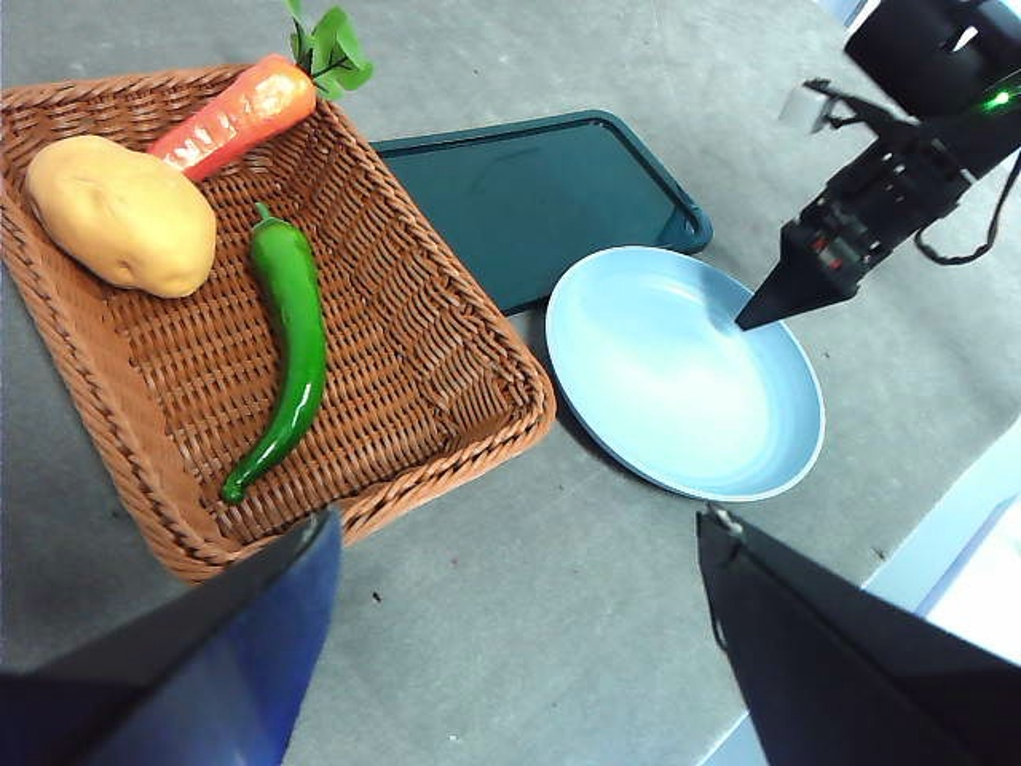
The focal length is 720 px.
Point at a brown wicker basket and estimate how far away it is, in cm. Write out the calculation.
Location: (433, 385)
Edge pixels: (60, 375), (410, 200)
Apparent size = sqrt((410 - 60)^2 + (375 - 200)^2) = 391 px
Real size ≈ 20.1 cm
Distance = focal length * real size / apparent size = 720 * 20.1 / 391 = 37.0 cm
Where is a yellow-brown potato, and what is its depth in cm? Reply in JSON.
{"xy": [120, 216], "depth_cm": 34.2}
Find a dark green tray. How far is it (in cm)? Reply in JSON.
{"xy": [535, 198], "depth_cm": 54.6}
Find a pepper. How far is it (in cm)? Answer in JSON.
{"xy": [289, 342], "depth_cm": 37.4}
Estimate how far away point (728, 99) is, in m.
0.73
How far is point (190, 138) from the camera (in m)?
0.40
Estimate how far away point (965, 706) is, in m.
0.07
